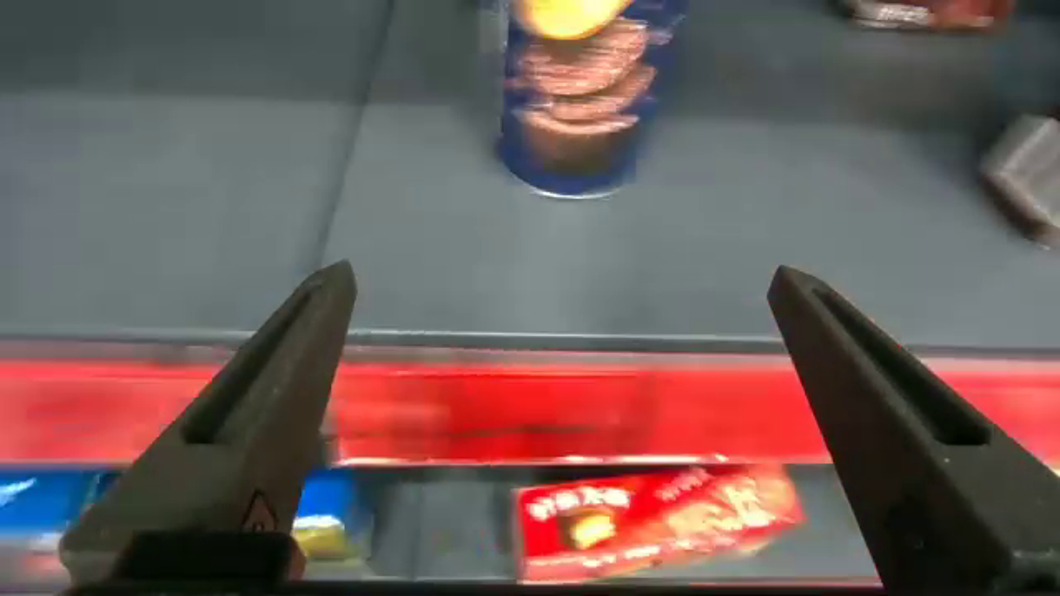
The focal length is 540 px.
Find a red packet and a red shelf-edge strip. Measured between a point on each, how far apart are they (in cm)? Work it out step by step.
Red packet: pixel (608, 527), depth ≈ 44.8 cm
Red shelf-edge strip: pixel (443, 414), depth ≈ 18.6 cm
Difference across the image ≈ 17.8 cm
Depth difference = 44.8 - 18.6 = 26.2 cm
Total distance = sqrt(difference across the image^2 + depth difference^2) = sqrt(17.8^2 + 26.2^2) = 31.7 cm
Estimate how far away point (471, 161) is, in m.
0.24
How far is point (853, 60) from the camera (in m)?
0.30
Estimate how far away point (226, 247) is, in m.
0.20
